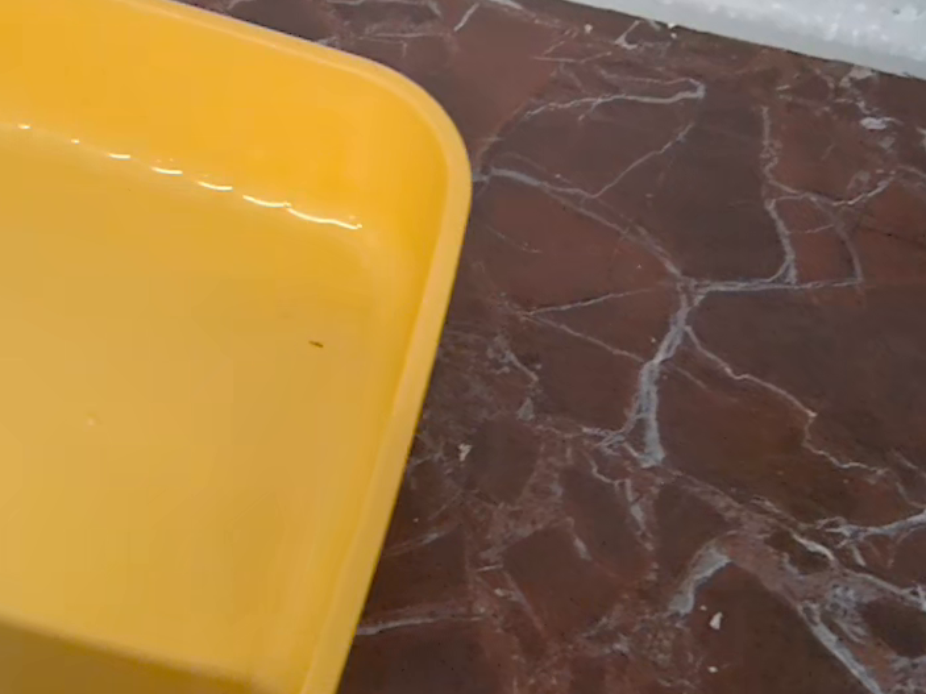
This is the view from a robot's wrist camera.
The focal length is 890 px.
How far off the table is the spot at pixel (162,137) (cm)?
1.9 cm
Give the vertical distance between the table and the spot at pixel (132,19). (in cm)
6.7 cm
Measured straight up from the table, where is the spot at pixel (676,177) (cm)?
0.0 cm
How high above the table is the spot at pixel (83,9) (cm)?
6.6 cm
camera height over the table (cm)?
30.1 cm
